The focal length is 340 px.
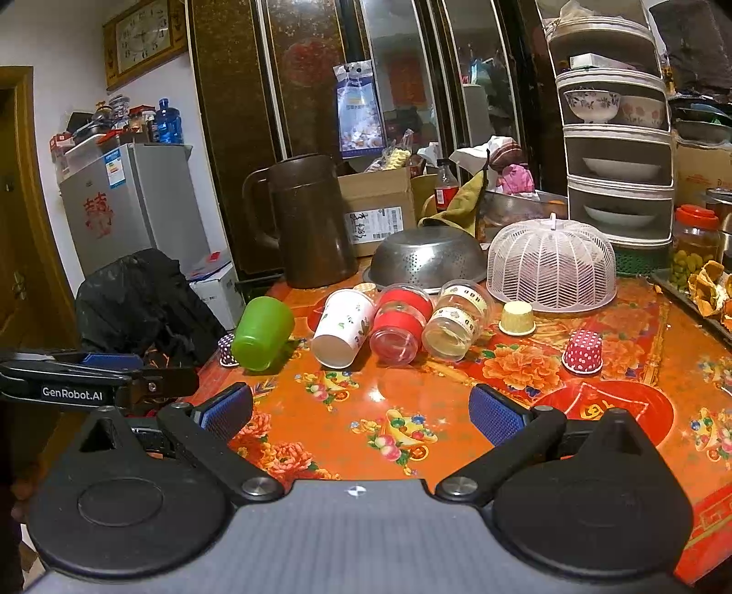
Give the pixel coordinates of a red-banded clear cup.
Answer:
(399,326)

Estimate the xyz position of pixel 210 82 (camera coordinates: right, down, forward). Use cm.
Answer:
(-58.1, -86.5, 101.6)

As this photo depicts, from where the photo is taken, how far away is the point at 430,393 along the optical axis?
33.0 centimetres

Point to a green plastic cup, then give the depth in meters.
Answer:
(262, 334), 0.396 meters

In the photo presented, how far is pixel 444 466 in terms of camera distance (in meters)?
0.244

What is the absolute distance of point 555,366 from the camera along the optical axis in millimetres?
322

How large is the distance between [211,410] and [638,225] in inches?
26.96

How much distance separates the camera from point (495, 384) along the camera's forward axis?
320 mm

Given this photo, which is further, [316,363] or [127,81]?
[127,81]

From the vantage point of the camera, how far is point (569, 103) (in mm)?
434

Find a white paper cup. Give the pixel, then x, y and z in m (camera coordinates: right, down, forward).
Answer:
(343, 334), at (-0.019, 0.031, 0.369)

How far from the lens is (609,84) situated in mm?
350

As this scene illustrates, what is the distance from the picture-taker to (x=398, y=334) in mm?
357

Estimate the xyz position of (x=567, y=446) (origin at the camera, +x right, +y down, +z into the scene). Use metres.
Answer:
(0.058, 0.039, 0.077)

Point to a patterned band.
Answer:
[454,316]

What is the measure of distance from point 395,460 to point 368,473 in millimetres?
25

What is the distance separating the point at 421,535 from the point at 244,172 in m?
1.334

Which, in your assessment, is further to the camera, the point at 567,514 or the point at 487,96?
the point at 487,96

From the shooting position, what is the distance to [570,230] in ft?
1.391

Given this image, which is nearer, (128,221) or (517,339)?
(517,339)

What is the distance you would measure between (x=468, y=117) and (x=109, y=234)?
1552mm
